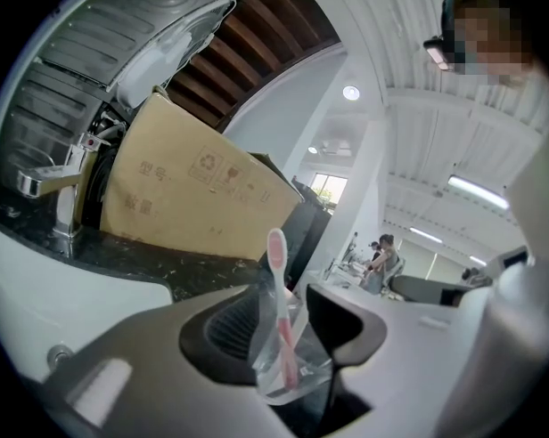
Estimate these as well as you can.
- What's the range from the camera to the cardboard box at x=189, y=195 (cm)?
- 27.2 cm.
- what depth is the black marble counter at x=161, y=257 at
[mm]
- 238 mm.
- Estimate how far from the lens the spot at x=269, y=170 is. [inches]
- 14.2 in.
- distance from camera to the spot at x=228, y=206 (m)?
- 0.341 m.
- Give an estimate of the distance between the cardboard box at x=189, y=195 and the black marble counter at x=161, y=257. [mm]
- 150 mm.
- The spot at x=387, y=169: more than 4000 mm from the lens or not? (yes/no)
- No.
